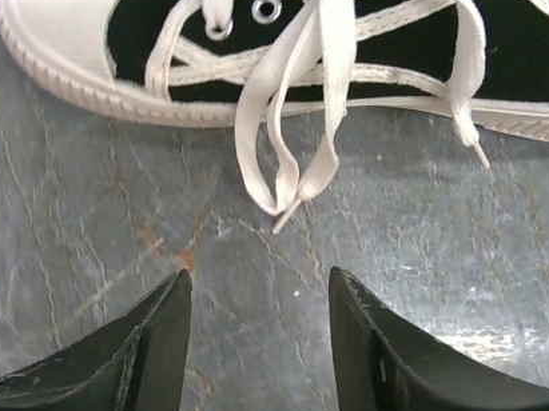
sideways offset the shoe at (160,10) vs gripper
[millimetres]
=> Left 31 mm
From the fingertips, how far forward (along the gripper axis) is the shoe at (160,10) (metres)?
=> Approx. 0.076 m
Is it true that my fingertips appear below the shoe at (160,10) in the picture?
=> Yes
